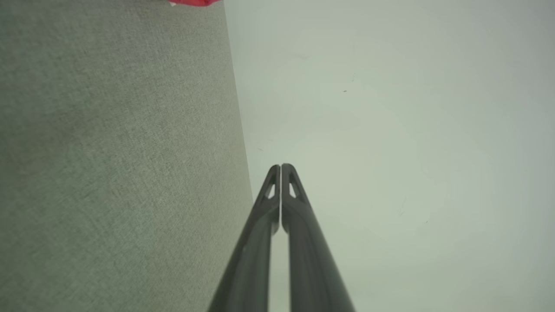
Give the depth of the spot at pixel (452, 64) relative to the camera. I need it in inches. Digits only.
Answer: 18.0
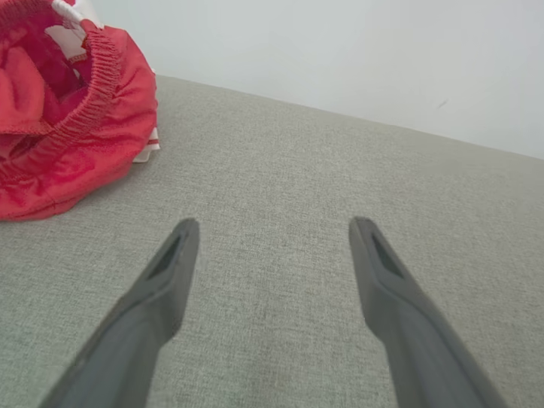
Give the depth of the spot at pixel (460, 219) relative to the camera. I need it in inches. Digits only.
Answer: 12.2
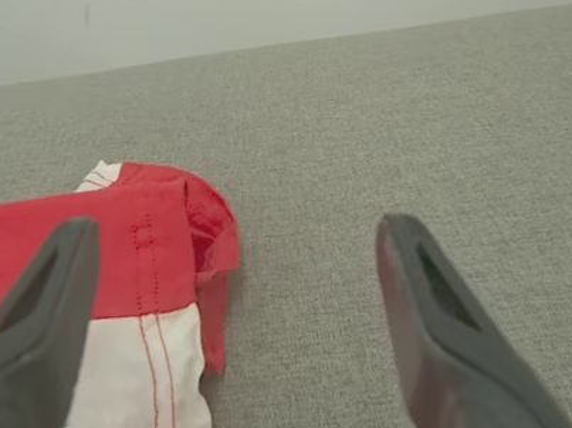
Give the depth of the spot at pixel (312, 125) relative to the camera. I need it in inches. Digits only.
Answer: 14.2
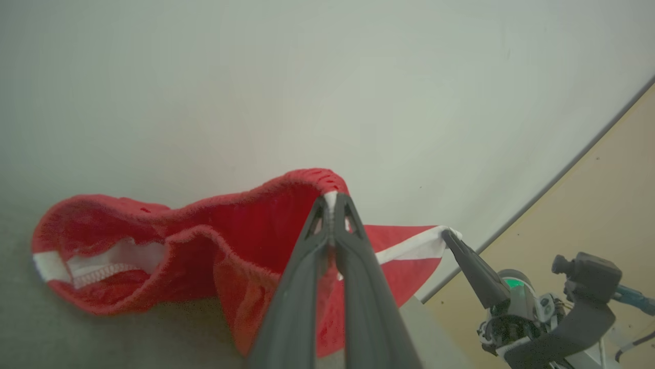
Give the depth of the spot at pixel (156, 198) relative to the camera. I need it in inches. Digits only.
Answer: 12.7
